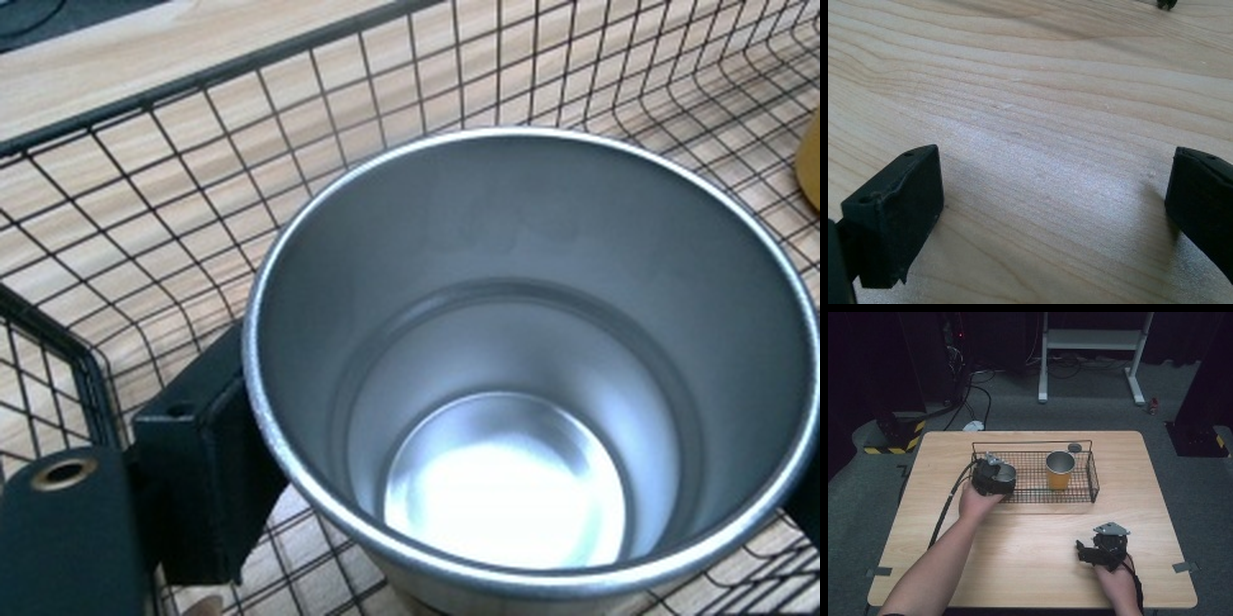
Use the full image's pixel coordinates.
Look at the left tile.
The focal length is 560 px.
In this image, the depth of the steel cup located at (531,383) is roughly 13 centimeters.
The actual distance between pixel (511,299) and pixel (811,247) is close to 13 centimeters.
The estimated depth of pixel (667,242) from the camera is 9 centimeters.
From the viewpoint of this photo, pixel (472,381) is 13 centimeters away.
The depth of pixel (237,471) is 7 centimeters.
